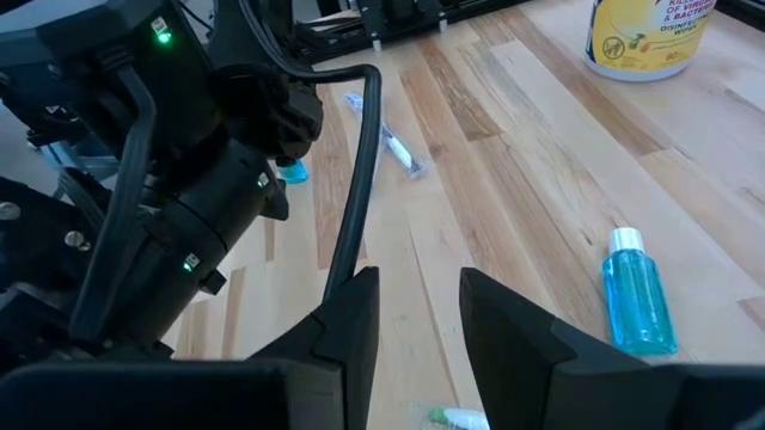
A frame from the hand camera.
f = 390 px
Would you mind estimating how wide the blue mouthwash bottle located at (641, 323) is? Use a full sentence. Answer: The blue mouthwash bottle located at (641, 323) is roughly 3.5 cm across.
From end to end, how long is the blue mouthwash bottle located at (641, 323)? Use a full sentence. Answer: Based on the photo, the length of the blue mouthwash bottle located at (641, 323) is estimated at 9.1 cm.
